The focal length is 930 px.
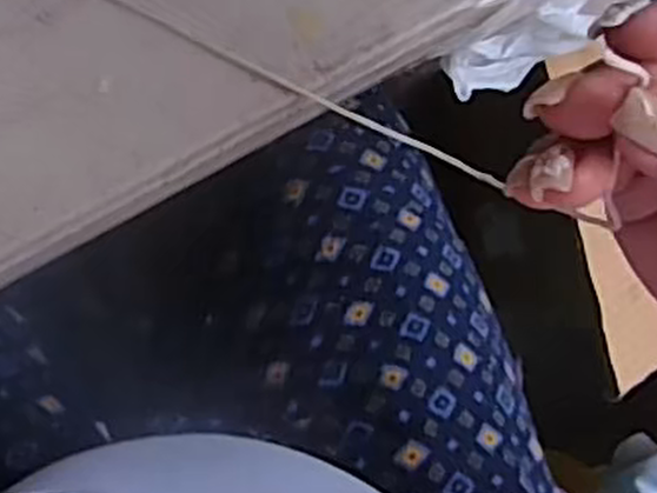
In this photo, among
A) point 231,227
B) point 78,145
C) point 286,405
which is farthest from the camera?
point 231,227

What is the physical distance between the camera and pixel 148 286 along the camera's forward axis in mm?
505

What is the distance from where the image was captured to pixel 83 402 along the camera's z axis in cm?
49.3

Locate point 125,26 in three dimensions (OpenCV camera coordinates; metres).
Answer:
(-0.070, -0.075, 0.312)

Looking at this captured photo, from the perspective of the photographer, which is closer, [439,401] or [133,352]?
[439,401]

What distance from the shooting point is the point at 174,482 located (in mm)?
376

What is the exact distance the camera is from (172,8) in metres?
0.313

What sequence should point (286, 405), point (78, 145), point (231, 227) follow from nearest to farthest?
point (78, 145)
point (286, 405)
point (231, 227)

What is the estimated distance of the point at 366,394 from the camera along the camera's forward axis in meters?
0.433

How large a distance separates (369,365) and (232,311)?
0.080m

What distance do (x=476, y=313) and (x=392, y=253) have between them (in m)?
0.055

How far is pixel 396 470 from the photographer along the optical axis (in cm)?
42.2

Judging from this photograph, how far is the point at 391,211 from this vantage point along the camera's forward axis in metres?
0.482

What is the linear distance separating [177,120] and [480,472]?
221 mm

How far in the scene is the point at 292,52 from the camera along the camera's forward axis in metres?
0.320

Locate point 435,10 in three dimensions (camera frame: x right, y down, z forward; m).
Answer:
(0.038, -0.085, 0.328)

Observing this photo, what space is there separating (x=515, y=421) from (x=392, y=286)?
8.7 cm

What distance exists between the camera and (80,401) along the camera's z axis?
0.493 meters

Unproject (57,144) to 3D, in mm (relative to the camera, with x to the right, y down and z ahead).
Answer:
(-91, -34, 310)

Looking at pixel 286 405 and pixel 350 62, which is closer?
pixel 350 62

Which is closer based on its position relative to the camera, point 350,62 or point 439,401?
point 350,62

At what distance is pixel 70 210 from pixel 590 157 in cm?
17.8

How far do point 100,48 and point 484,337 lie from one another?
0.834 ft
